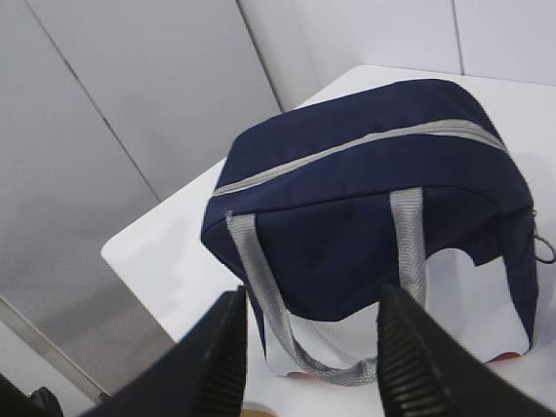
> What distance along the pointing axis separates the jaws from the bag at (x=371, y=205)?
about 17.5 centimeters
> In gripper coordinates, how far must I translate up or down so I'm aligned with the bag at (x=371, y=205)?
4.5 centimeters down
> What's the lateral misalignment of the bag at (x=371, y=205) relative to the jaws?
4.2 centimeters to the right
